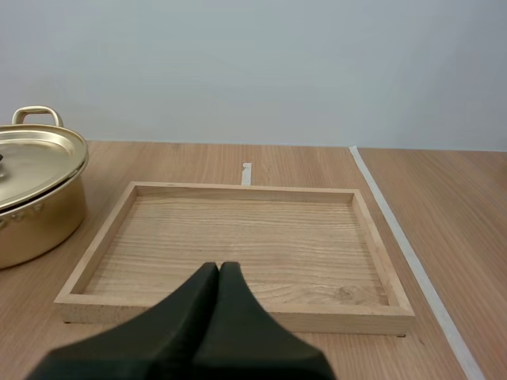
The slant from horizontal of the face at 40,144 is 8°.
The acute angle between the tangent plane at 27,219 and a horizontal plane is 75°.
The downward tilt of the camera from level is 35°.
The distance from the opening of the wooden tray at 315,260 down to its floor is 16 millimeters.
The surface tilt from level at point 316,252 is 0°.
